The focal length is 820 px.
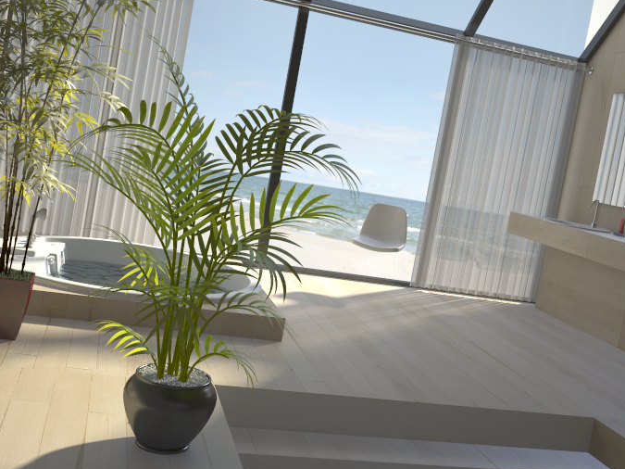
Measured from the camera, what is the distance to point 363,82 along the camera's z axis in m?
16.7

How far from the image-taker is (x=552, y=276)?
6697mm

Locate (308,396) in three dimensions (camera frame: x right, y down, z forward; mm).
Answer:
(-14, 691, 3548)

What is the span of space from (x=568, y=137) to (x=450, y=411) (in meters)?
3.82

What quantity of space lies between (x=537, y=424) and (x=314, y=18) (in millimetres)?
13690

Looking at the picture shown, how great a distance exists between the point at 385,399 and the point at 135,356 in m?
1.11

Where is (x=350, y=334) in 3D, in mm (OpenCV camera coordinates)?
(222, 576, 4772)

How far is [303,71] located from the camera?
16.5 meters

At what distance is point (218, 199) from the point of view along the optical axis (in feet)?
9.19

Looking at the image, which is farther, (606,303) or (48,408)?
(606,303)

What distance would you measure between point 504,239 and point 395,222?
43.0 inches

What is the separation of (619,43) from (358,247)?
429 inches

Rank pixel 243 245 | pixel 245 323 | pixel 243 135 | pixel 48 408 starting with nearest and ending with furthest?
pixel 243 245 → pixel 243 135 → pixel 48 408 → pixel 245 323

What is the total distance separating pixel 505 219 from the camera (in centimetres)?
678

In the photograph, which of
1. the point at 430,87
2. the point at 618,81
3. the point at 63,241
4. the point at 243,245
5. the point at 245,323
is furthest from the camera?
the point at 430,87

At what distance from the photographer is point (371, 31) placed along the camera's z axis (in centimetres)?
1652

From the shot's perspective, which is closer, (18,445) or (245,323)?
(18,445)

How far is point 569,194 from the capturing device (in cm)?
684

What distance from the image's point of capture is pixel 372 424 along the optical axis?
11.9 ft

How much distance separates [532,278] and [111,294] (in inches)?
158

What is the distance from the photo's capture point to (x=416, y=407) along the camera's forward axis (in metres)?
3.67

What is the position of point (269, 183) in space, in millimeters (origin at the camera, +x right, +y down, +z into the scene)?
(-331, -403, 6417)

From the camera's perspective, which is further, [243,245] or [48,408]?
[48,408]
